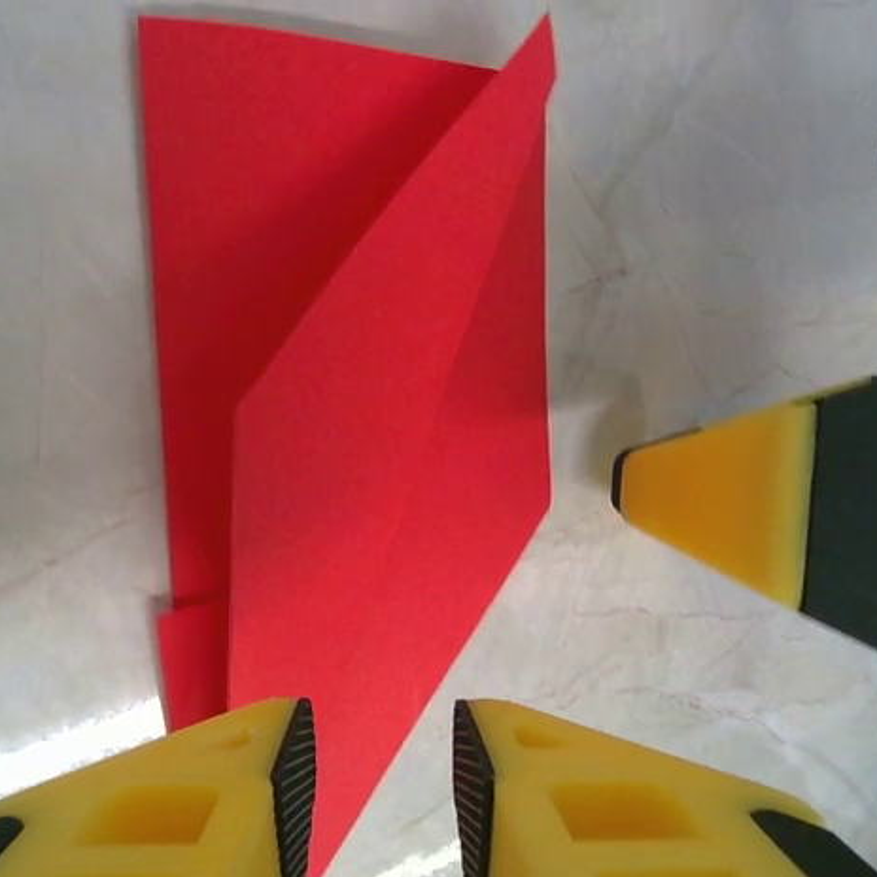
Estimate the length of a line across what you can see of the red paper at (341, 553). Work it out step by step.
Physical span ~ 16.3 cm
Edges: (339, 844), (346, 44)
Span in the image = sqrt((346 - 339)**2 + (844 - 44)**2) = 800 px
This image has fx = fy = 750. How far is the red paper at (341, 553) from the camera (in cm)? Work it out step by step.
Depth = focal length * physical span / span in the image = 750 * 16.3 / 800 = 15.3 cm
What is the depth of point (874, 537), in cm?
11.9
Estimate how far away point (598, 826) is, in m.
0.070
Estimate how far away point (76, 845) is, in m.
0.059
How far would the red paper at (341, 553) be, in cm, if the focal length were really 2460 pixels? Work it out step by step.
Depth = focal length * physical span / span in the image = 2460 * 16.3 / 800 = 50.1 cm
